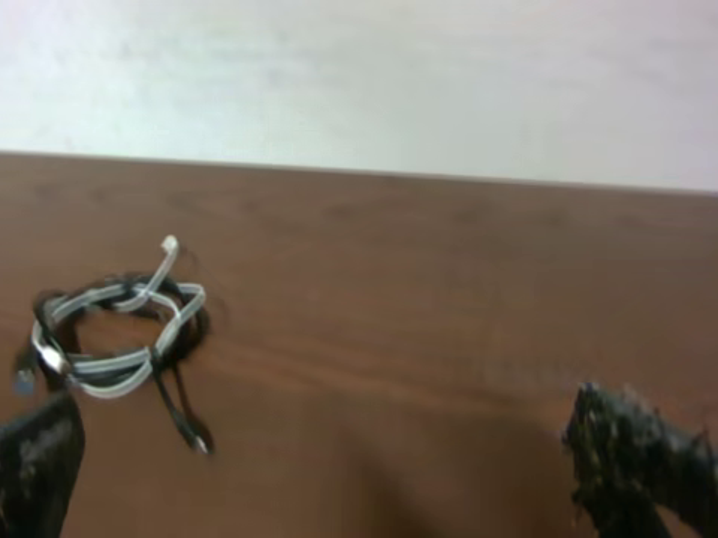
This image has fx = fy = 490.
Camera distance of pixel (x=341, y=51) (centimeters)? Leave out the unit. 54.0
Estimate depth: pixel (x=157, y=115). [centimeters] Leave out the unit. 62.0
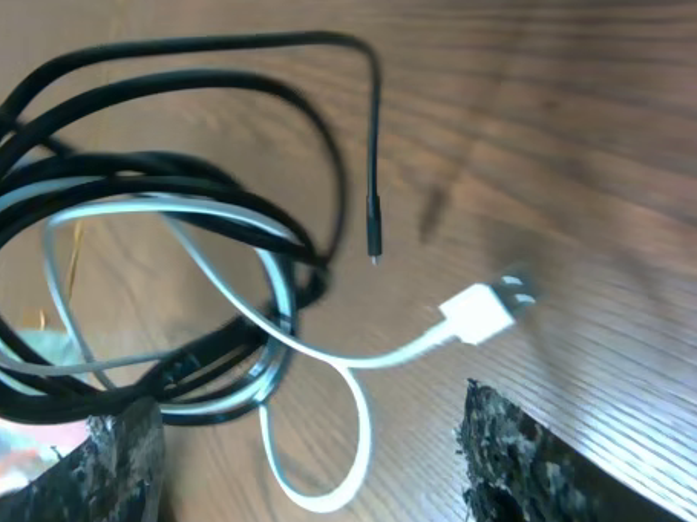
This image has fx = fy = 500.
Camera distance of pixel (x=376, y=46) (centimeters)? Leave out the unit. 30.1
Estimate depth: pixel (x=664, y=375). [centimeters] Leave out the unit. 17.8
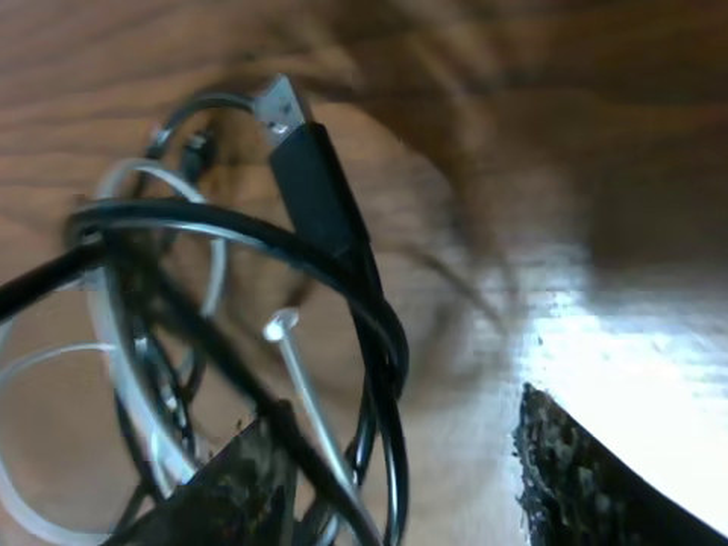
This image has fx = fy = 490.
Camera distance of pixel (x=483, y=393) (centimeters)? Leave out the unit. 13.6
Estimate depth: pixel (x=94, y=126). [centimeters] Leave out the unit. 19.3
